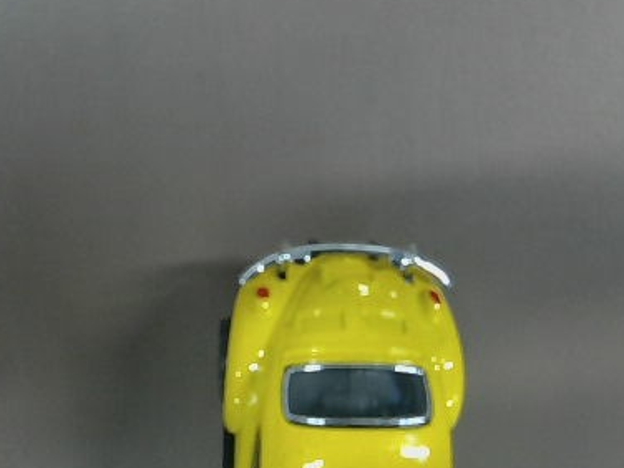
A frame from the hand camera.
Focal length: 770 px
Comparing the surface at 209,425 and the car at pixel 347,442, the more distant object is the surface at 209,425.
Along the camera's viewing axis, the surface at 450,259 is 18.4 centimeters out.
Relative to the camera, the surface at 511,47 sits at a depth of 17.7 centimeters.
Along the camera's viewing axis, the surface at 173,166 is 17.3 centimeters out.
